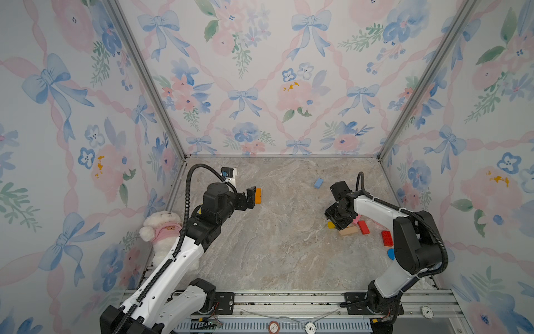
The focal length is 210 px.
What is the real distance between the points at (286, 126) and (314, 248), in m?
0.627
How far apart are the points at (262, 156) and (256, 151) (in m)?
0.048
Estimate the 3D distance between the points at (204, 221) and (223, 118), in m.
0.660
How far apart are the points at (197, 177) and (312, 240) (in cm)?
67.9
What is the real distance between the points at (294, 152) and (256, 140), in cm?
24.3
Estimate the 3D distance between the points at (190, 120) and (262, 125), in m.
0.373
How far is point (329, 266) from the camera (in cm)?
84.4
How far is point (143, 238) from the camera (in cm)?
77.4
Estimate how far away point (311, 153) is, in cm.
125.8
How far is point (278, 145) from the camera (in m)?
1.216
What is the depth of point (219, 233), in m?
0.569
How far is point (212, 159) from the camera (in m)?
1.212
